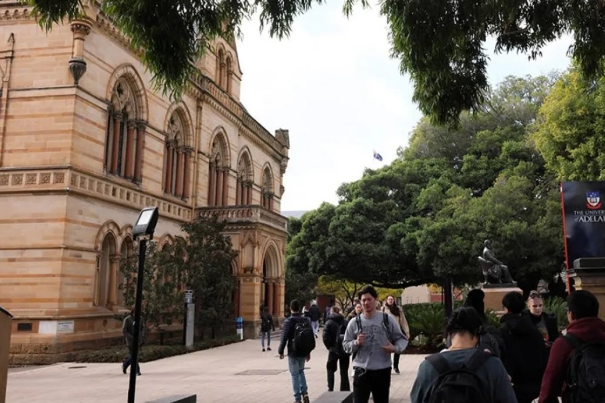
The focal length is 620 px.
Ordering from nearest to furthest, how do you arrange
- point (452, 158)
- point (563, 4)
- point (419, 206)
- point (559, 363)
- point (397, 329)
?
1. point (559, 363)
2. point (397, 329)
3. point (563, 4)
4. point (419, 206)
5. point (452, 158)

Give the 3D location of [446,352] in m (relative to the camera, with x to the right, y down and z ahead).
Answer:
(0.85, 0.90, 3.65)

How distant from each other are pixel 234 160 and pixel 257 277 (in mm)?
7044

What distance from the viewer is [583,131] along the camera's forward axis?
70.4 ft

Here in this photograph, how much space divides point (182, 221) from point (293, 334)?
17560 millimetres

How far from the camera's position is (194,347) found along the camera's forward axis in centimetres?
2286

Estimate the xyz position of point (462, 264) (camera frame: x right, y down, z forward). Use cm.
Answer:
(760, 302, 2919)

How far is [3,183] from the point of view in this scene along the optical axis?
19.6 m

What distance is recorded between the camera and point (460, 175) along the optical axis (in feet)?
118

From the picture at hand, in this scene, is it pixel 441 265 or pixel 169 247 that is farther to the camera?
pixel 441 265

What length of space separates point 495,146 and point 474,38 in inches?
1184

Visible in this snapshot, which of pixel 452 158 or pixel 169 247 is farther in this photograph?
pixel 452 158

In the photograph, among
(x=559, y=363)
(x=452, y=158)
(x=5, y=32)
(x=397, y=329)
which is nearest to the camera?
(x=559, y=363)

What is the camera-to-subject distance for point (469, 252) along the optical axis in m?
28.8

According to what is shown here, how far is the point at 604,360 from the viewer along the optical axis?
406cm

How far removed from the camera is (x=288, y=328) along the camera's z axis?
1036cm

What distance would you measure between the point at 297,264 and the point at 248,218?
6.59m

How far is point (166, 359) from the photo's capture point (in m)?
19.8

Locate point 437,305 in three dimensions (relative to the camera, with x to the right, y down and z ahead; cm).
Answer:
(450, 346, 2049)

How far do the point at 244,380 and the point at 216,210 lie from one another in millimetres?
15075

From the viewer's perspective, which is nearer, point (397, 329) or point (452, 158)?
point (397, 329)

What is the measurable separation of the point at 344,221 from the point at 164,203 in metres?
10.5

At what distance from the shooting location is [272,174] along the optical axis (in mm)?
38734
